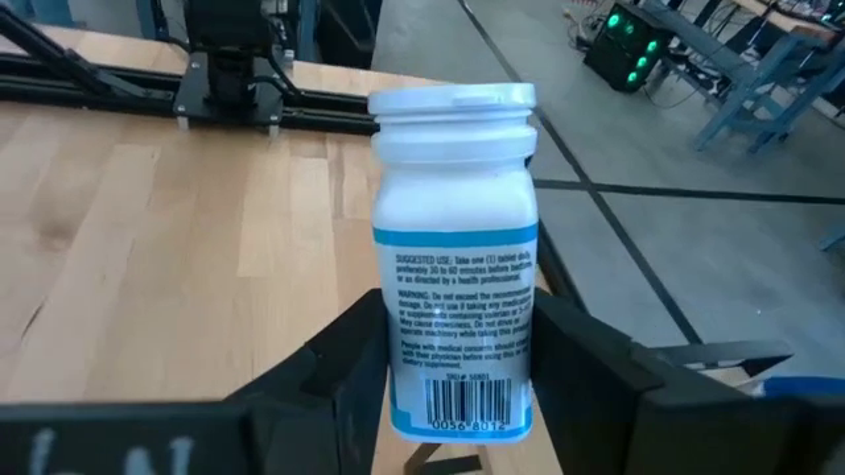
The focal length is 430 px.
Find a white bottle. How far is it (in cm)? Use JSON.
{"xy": [456, 139], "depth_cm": 8.3}
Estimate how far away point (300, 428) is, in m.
0.045
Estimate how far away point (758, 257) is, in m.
2.102
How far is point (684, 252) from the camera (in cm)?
199.0
